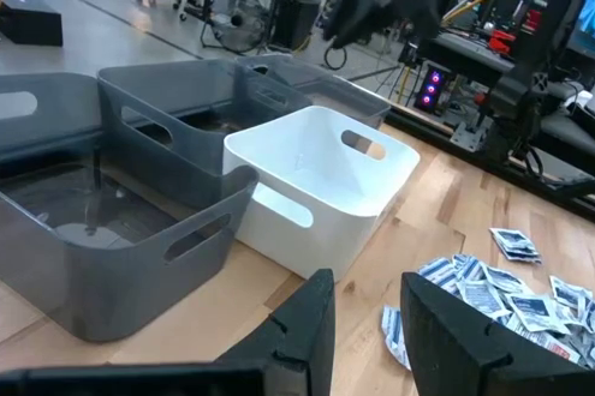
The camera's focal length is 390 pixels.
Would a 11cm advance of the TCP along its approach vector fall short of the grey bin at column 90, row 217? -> yes
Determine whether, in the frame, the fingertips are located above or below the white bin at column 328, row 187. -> below
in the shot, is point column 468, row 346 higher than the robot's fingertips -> no
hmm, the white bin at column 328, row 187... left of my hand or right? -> left
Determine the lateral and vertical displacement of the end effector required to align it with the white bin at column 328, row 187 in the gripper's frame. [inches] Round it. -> 1in left, 3in down
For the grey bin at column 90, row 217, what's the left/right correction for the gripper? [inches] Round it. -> 9in left
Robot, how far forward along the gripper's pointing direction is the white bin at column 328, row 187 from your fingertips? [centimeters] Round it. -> about 37cm
